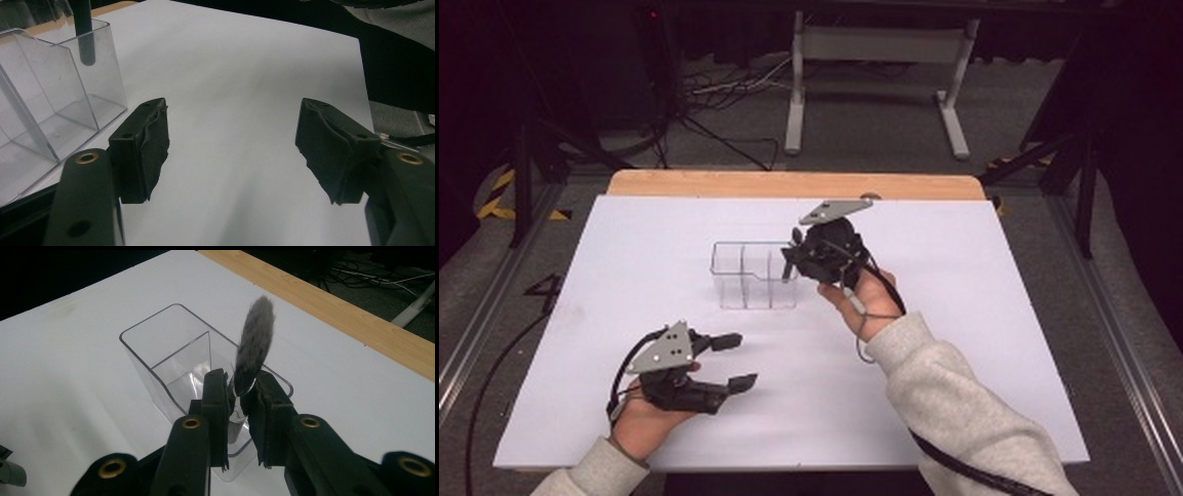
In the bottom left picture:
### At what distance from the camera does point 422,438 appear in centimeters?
Approx. 22.7 cm.

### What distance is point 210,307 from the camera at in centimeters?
Approx. 35.3 cm.

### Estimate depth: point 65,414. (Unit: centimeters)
Approx. 25.0 cm.

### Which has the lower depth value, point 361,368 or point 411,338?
Point 361,368.

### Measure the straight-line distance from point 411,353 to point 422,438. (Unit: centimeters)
Approx. 14.6 cm.

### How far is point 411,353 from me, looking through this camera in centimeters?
Approx. 31.5 cm.

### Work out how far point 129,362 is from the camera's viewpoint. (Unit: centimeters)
Approx. 29.2 cm.

